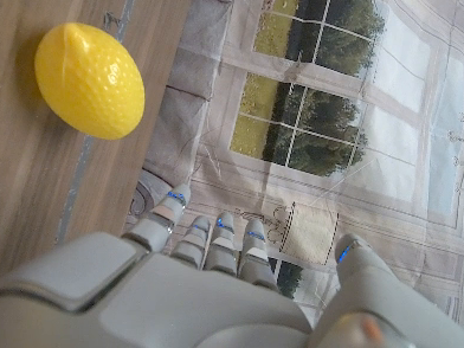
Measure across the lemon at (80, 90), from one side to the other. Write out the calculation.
True size ≈ 5.3 cm
Opposite edges: (57, 114), (123, 48)
Size in pixels = √((123 − 57)² + (114 − 48)²) = 93 px
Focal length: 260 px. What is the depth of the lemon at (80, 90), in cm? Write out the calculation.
Distance from the camera = focal length × true size / size in pixels = 260 × 5.3 / 93 = 14.8 cm
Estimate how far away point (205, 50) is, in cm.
51.7
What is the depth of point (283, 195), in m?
0.542
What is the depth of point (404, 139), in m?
0.557
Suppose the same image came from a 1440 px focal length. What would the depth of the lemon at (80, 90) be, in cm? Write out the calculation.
Distance from the camera = focal length × true size / size in pixels = 1440 × 5.3 / 93 = 82.1 cm
